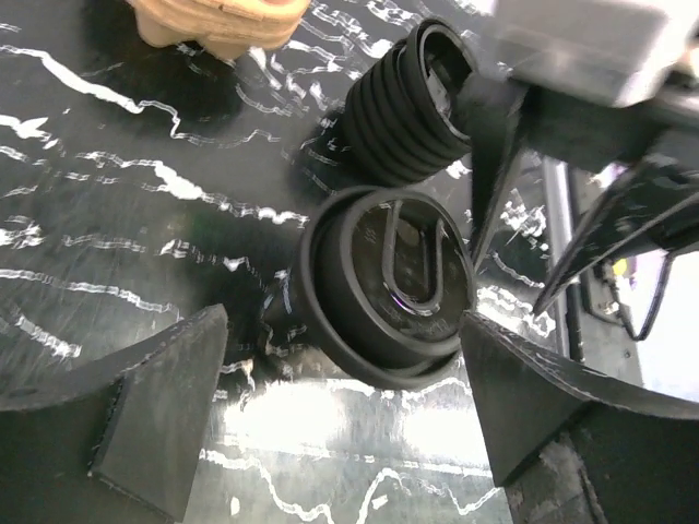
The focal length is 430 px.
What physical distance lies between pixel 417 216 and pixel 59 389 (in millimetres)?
142

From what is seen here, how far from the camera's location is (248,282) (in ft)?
0.801

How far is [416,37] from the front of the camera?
257 millimetres

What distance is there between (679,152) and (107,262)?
237 millimetres

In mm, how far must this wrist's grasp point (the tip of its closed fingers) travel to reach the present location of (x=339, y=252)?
25

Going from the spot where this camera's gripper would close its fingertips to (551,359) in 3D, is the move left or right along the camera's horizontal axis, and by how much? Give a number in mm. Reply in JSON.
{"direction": "right", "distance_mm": 48}

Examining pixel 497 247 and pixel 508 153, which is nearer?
pixel 508 153

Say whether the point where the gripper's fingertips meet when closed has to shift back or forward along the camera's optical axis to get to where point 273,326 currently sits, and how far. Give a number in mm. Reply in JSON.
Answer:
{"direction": "forward", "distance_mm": 95}

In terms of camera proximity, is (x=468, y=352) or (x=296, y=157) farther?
(x=296, y=157)

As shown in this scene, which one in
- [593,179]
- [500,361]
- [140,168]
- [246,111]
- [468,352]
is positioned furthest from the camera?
[593,179]

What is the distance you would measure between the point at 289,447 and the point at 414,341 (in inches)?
4.63

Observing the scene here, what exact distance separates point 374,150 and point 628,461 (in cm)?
25.8

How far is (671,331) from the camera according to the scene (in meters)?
0.563

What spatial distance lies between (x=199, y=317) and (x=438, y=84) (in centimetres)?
24.6

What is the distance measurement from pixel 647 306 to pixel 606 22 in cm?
55.5

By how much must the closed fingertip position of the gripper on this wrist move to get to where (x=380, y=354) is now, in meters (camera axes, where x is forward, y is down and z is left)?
(0.005, 0.013, -0.013)

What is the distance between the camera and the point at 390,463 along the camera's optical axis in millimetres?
263

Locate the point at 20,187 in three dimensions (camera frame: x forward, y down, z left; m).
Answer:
(0.193, -0.036, 0.152)

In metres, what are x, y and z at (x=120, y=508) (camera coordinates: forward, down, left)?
(0.081, 0.047, 0.044)

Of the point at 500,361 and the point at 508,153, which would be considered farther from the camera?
the point at 508,153

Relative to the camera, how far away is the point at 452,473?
28.8cm

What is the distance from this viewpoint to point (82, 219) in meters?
0.204

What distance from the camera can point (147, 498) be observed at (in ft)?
0.297

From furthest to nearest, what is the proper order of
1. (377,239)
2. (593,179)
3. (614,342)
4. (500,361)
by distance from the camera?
(593,179), (614,342), (377,239), (500,361)

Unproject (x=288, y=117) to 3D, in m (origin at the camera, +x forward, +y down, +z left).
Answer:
(0.296, -0.103, 0.043)

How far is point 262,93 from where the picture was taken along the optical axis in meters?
0.288

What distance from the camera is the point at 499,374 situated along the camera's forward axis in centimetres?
11.4
